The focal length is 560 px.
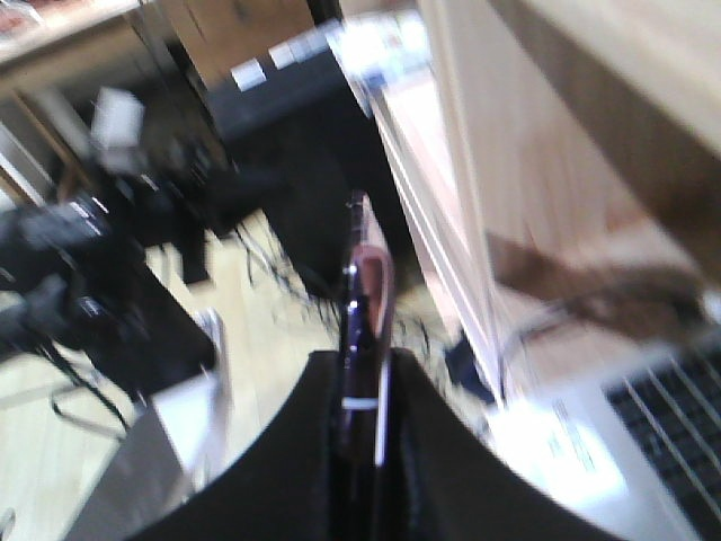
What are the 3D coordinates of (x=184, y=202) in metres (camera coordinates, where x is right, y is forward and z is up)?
(-0.139, 0.443, 0.040)

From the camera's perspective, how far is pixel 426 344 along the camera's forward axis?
1.414 meters

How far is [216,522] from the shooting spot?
0.061 meters

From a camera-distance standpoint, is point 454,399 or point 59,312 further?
point 454,399

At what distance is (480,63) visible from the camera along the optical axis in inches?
14.61

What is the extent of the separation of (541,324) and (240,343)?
1233 mm

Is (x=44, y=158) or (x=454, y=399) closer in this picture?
(x=454, y=399)

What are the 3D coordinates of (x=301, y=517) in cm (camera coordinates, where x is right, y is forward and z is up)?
(-0.7, 6.2, -2.9)

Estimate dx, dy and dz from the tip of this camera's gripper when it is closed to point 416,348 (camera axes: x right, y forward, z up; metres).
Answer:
(0.142, 1.293, -0.214)

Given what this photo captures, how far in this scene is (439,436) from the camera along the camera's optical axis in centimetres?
8.3

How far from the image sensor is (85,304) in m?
0.491

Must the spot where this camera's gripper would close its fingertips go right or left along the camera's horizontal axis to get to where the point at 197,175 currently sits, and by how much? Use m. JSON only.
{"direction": "left", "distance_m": 0.132}

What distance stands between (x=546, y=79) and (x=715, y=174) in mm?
227

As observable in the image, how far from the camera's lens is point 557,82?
39.5cm

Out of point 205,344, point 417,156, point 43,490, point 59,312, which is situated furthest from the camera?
point 43,490

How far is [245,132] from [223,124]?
0.061 m

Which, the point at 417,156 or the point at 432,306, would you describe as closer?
the point at 417,156

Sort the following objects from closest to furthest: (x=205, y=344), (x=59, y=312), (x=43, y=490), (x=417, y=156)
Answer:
1. (x=59, y=312)
2. (x=205, y=344)
3. (x=417, y=156)
4. (x=43, y=490)

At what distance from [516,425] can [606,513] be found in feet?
0.270

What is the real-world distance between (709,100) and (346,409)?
0.432 ft

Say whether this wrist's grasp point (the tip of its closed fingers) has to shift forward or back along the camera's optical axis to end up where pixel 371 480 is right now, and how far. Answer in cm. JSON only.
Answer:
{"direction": "back", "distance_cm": 2.7}

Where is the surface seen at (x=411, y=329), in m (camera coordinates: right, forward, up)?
(0.135, 1.455, -0.202)

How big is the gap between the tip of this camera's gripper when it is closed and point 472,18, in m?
0.297

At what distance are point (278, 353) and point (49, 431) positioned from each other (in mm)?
683

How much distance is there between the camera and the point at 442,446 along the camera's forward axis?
80 millimetres

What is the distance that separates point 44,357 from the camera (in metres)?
0.497

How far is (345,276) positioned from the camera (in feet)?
0.370
